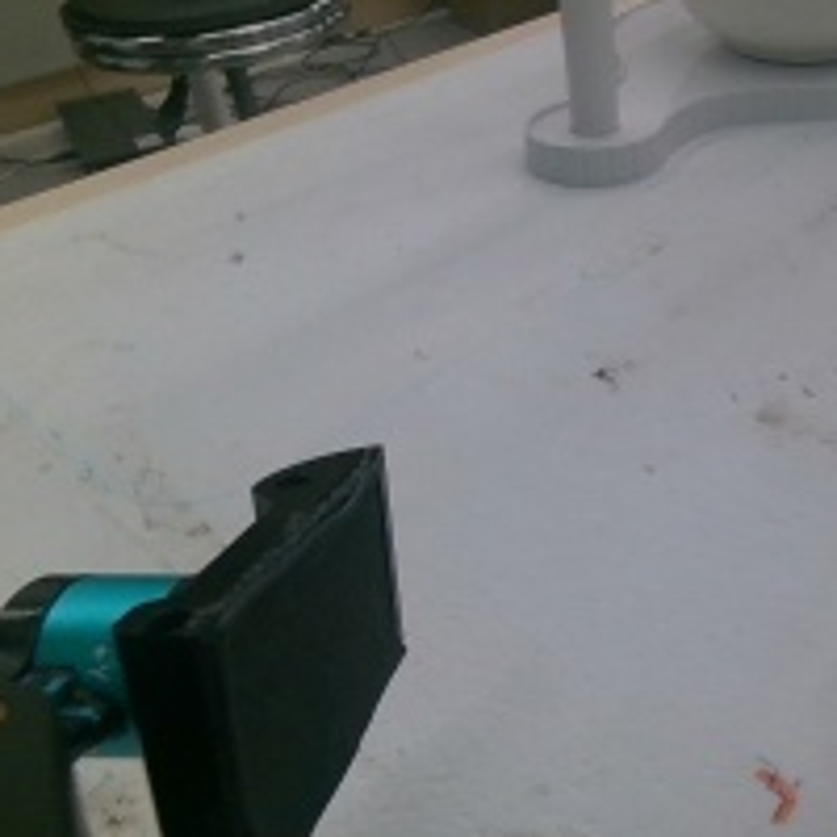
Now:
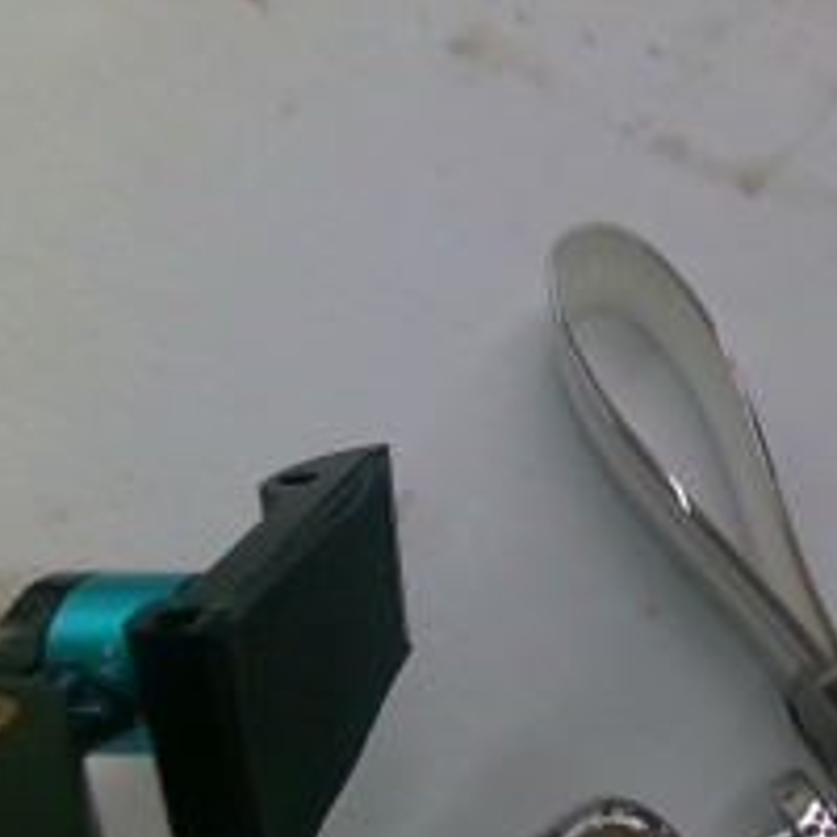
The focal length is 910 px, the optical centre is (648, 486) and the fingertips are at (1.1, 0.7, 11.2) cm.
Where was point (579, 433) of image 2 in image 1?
out of view
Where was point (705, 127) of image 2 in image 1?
out of view
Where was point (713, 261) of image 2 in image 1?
out of view
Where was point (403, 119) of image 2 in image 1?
[733, 477]
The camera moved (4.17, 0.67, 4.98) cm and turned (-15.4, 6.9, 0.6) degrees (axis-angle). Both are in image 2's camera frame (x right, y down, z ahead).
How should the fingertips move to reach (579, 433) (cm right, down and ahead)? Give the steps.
Same point in image 1: out of view, so can't triangulate
Depth ≈ 13.8 cm
Right of the camera = (x − centre x) × depth / focal length = (579 − 648) × 13.8 / 910 = -1.0 cm
Down from the camera = (y − centre y) × depth / focal length = (433 − 486) × 13.8 / 910 = -0.8 cm
From the fingertips = (right, down, depth) − fingertips = (-1.0, -0.8, 13.8) − (1.1, 0.7, 11.2) = (-2.1, -1.5, 2.6) cm
Between the fingers? no
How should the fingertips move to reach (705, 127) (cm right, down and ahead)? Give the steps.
Same point in image 1: out of view, so can't triangulate
Depth ≈ 18.0 cm
Right of the camera = (x − centre x) × depth / focal length = (705 − 648) × 18.0 / 910 = 1.1 cm
Down from the camera = (y − centre y) × depth / focal length = (127 − 486) × 18.0 / 910 = -7.1 cm
From the fingertips = (right, down, depth) − fingertips = (1.1, -7.1, 18.0) − (1.1, 0.7, 11.2) = (0.0, -7.8, 6.8) cm
Between the fingers? no
